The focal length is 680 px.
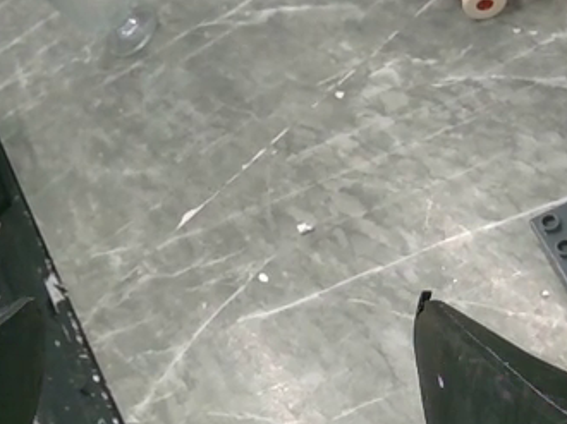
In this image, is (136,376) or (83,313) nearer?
(136,376)

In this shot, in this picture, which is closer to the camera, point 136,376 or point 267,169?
point 136,376

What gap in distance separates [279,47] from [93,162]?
185 millimetres

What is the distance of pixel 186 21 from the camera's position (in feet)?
1.974

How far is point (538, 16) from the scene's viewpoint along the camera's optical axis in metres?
0.440

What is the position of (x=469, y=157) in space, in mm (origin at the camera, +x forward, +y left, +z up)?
(415, -112, 33)

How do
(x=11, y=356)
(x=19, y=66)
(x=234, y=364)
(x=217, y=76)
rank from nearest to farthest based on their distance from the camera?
(x=11, y=356) < (x=234, y=364) < (x=217, y=76) < (x=19, y=66)

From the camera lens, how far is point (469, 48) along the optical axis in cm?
45.1

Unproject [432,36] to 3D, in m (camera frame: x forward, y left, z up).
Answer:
(0.470, -0.101, 0.119)

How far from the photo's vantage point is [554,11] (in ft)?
1.431

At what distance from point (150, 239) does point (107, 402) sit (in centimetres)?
12.2

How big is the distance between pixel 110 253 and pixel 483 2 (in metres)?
0.319

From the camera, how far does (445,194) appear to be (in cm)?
41.1

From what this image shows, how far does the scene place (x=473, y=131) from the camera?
422mm

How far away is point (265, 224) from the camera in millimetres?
461

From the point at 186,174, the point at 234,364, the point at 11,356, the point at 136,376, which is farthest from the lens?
the point at 186,174

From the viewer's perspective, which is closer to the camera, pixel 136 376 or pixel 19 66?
pixel 136 376

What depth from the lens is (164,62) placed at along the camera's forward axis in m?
0.589

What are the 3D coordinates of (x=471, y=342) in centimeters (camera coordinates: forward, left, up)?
(11.5, -3.2, -2.2)

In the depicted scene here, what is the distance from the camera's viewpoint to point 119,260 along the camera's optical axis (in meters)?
0.507

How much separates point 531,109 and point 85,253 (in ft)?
1.115

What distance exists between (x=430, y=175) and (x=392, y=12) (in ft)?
0.468

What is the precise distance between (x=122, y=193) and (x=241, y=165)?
109mm
